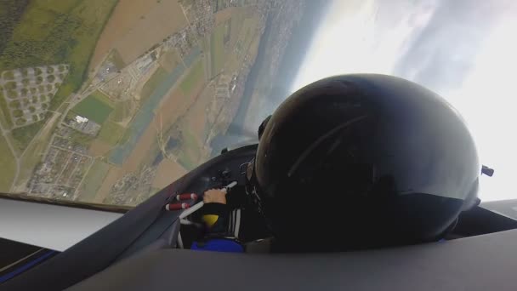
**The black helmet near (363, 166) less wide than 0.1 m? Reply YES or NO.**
NO

